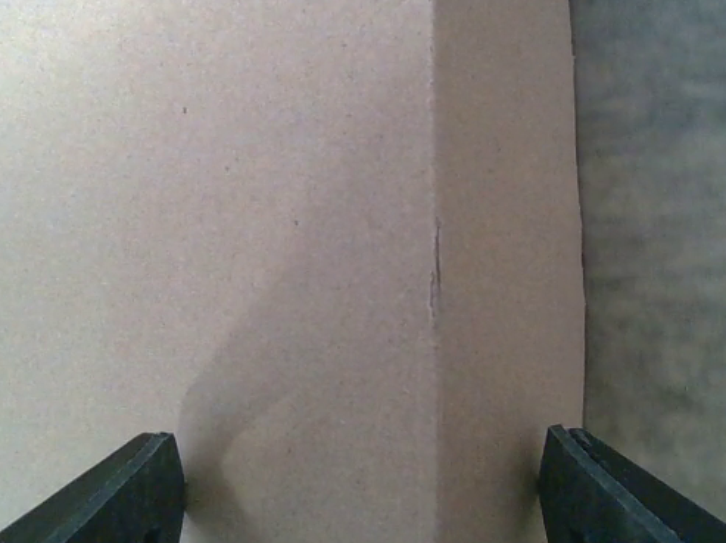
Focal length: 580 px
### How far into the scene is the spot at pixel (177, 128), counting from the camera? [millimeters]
103 mm

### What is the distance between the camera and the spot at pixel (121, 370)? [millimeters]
106 mm

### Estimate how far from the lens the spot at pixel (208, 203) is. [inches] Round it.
4 in

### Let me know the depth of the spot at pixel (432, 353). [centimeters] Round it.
7 cm

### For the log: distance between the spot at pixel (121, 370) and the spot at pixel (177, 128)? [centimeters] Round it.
5 cm

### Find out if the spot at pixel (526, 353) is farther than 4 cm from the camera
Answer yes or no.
yes

